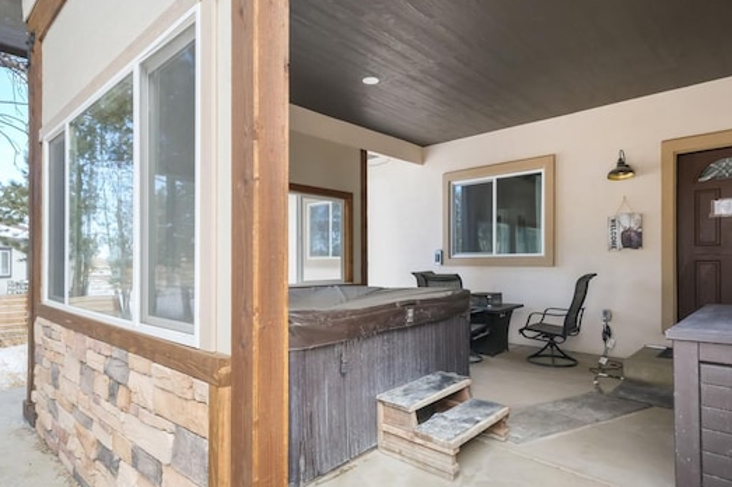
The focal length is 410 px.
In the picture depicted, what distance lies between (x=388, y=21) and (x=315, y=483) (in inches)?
127

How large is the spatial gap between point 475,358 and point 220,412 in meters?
3.88

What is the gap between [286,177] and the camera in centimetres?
133

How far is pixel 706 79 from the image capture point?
13.4 feet

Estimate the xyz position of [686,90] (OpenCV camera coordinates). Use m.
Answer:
(3.49, -1.66, 4.31)

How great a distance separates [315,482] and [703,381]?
1.87 m

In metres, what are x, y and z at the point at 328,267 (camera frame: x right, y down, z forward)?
(-0.57, 0.38, 6.22)

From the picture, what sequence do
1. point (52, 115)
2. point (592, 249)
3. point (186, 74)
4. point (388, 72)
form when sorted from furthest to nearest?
point (592, 249)
point (388, 72)
point (52, 115)
point (186, 74)

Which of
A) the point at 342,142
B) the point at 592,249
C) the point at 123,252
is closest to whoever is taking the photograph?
the point at 123,252

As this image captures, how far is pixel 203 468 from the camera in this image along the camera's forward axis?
4.65 ft

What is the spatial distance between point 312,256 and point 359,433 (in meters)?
4.09

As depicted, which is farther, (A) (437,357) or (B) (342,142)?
(B) (342,142)

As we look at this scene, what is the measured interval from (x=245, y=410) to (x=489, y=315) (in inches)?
166

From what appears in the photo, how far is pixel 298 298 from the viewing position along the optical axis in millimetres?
3231

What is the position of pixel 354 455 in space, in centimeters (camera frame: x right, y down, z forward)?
(-6, 127, 240)

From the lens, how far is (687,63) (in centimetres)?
377

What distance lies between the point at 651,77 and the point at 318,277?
4.74m

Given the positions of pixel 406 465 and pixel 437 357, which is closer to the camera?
pixel 406 465

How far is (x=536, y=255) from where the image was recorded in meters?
5.45

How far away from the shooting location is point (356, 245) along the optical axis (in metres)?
6.10

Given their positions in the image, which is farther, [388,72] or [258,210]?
[388,72]

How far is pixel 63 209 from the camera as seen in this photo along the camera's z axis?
9.42 feet

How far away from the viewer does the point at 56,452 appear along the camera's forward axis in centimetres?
280
